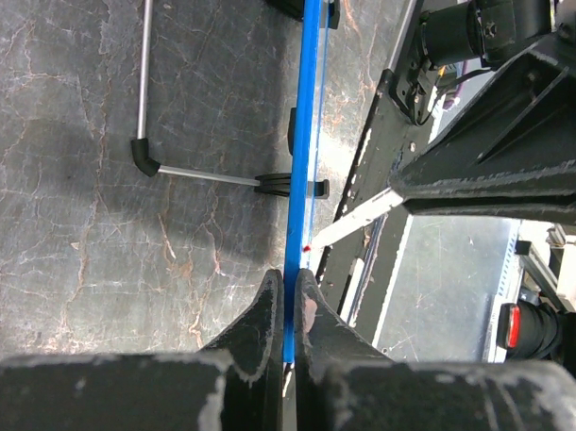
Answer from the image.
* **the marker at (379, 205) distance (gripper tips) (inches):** 2.8
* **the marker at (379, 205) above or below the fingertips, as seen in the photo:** above
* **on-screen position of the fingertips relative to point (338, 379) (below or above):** above
